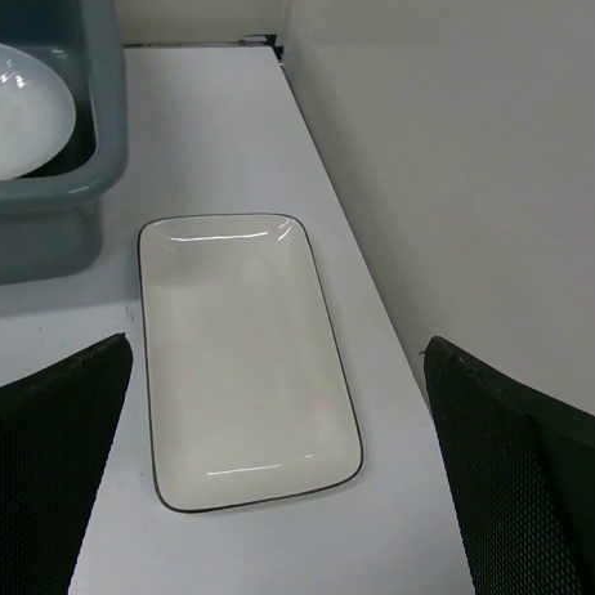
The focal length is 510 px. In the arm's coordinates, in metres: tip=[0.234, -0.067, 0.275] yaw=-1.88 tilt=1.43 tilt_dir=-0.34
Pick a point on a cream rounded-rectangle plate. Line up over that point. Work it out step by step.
Cream rounded-rectangle plate: at (240, 350)
Going straight down, the gripper lands at: (227, 496)
Error right in the picture ≈ 0.002 m
Error up in the picture ≈ 0.116 m
Picture right, in the arm's axes = (cos(yaw), sin(yaw)) = (cos(-1.88), sin(-1.88)) = (-0.304, -0.953)
Picture up, in the arm's axes = (-sin(yaw), cos(yaw)) = (0.953, -0.304)
Move = error right × picture right + error up × picture up = 0.002 × (-0.304, -0.953) + 0.116 × (0.953, -0.304) = (0.110, -0.037) m
New position = tip + move = (0.234, -0.067) + (0.110, -0.037) = (0.344, -0.104) m
Distance to move = √(0.110² + (-0.037)²) = 0.116 m
Already lined up (within 0.02 m)? 0.116 ≥ 0.02, so no
